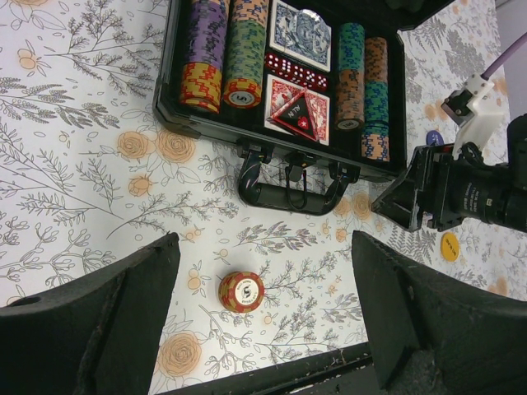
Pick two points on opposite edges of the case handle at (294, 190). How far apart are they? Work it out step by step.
Actual size ≈ 5.6 cm
Edges: (291, 210), (300, 161)
Size in the image = √((300 − 291)² + (210 − 161)²) = 50 px
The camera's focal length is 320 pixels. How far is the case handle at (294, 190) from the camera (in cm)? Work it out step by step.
Depth = focal length × actual size ÷ size in the image = 320 × 5.6 ÷ 50 = 35.8 cm
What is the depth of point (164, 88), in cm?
27.4
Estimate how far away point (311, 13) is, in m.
0.399
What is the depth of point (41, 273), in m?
0.254
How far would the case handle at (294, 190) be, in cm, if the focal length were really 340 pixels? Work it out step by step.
Depth = focal length × actual size ÷ size in the image = 340 × 5.6 ÷ 50 = 38.1 cm
